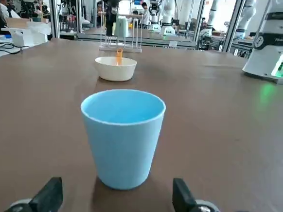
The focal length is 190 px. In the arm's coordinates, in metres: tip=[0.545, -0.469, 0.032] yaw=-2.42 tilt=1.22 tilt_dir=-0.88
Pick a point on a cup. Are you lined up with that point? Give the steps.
Cup: at (123, 136)
Going straight down, the gripper lands at: (117, 209)
Offset right in the picture ≈ 0.002 m
Offset up in the picture ≈ 0.009 m
Picture right, in the arm's axes = (cos(yaw), sin(yaw)) = (cos(-2.42), sin(-2.42)) = (-0.751, -0.661)
Picture up, in the arm's axes = (-sin(yaw), cos(yaw)) = (0.661, -0.751)
Move = offset right × picture right + offset up × picture up = 0.002 × (-0.751, -0.661) + 0.009 × (0.661, -0.751) = (0.004, -0.008) m
New position = tip + move = (0.545, -0.469) + (0.004, -0.008) = (0.549, -0.477) m
Length of the move = √(0.004² + (-0.008)²) = 0.009 m
Lined up (within 0.02 m)? 0.009 < 0.02, so yes
